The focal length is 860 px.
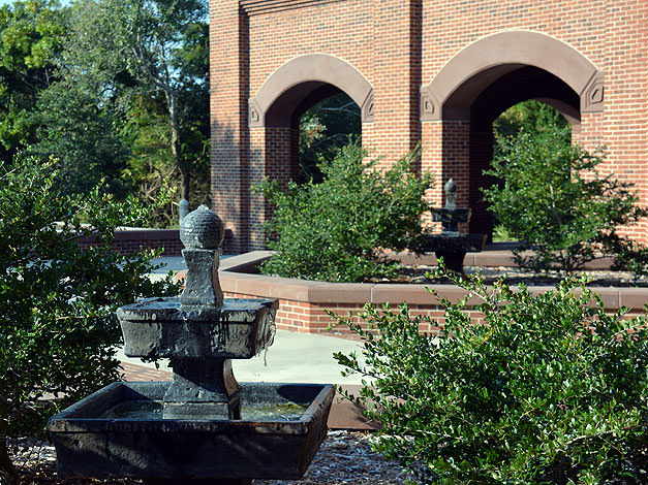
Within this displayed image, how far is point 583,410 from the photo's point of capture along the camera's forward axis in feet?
13.3

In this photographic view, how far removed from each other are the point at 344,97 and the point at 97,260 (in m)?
28.4

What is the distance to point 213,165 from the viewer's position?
2021 centimetres

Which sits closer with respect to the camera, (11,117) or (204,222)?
(204,222)

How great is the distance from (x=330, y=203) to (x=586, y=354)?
7550 millimetres

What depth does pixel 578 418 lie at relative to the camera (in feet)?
12.6

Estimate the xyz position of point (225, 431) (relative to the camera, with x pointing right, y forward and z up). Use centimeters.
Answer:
(-44, 389, -86)

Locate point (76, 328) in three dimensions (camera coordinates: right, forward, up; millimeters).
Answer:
(-1465, 5107, -512)

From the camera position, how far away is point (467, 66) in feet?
51.7

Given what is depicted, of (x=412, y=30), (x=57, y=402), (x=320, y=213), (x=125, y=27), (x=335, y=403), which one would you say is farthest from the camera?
(x=125, y=27)

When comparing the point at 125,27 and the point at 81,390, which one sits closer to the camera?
the point at 81,390

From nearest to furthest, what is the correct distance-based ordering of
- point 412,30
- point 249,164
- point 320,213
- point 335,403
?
point 335,403, point 320,213, point 412,30, point 249,164

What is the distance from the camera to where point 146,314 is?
159 inches

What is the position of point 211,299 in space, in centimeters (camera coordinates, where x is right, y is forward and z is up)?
(-54, 409, -27)

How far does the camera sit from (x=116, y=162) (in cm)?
2828

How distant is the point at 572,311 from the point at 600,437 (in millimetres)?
840

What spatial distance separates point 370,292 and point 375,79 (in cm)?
800

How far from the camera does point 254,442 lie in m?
3.90

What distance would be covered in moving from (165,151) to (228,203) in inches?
432

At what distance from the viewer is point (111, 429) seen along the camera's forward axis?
3.92 metres

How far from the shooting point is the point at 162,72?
29960mm

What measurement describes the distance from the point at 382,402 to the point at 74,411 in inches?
59.9

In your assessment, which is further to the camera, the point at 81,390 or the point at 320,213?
the point at 320,213
